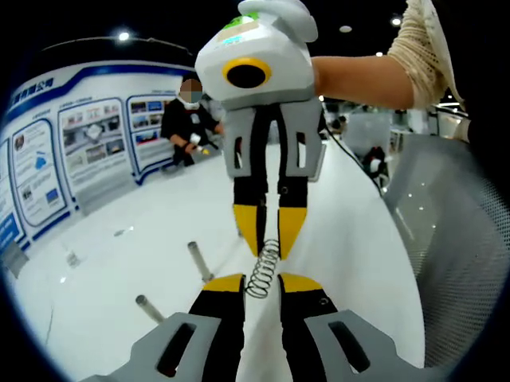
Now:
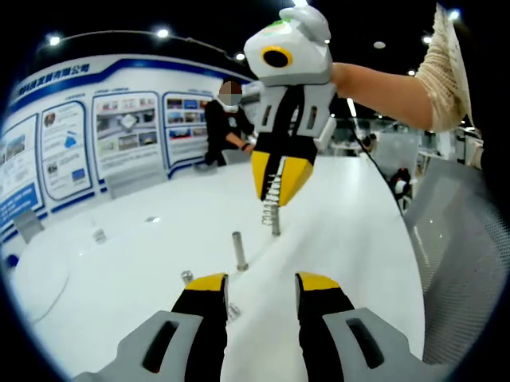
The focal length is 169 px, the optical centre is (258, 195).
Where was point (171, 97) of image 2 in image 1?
[135, 101]
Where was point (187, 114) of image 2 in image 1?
[152, 116]
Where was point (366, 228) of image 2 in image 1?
[343, 215]
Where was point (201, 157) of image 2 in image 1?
[169, 158]
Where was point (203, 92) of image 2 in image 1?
[166, 92]
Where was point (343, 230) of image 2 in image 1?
[318, 221]
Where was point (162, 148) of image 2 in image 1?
[130, 155]
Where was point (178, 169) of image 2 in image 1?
[148, 173]
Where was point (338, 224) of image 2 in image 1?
[311, 215]
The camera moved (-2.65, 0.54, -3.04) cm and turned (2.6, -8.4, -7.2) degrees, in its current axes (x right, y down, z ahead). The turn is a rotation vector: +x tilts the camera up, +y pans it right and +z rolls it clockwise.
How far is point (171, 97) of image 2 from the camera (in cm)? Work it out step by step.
Match in image 1: (135, 101)
Lens distortion: too large to triangulate
Depth by eye ≈ 192.3 cm
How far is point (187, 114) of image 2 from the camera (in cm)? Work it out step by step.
Match in image 1: (152, 116)
Lens distortion: too large to triangulate
Depth by eye ≈ 220.6 cm
